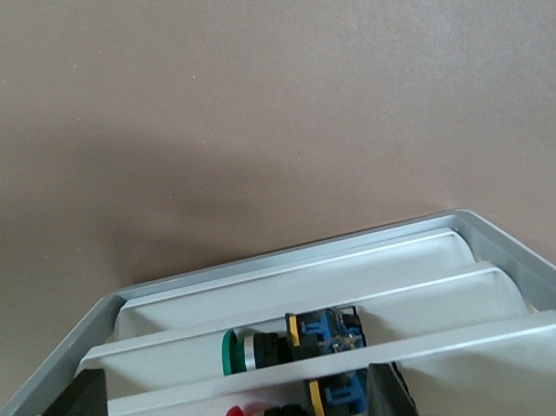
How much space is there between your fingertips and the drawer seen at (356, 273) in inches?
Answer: About 6.4 inches.
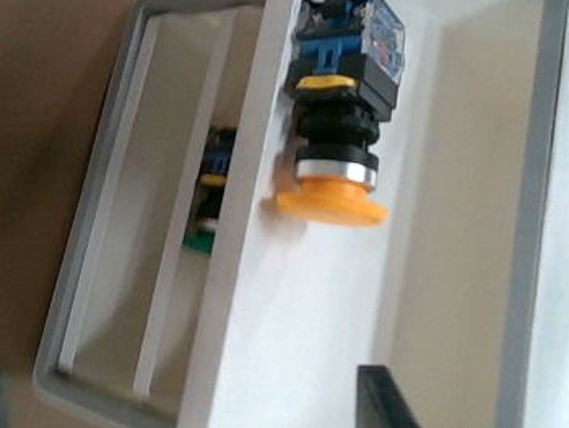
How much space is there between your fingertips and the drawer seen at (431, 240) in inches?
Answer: About 8.0 inches.
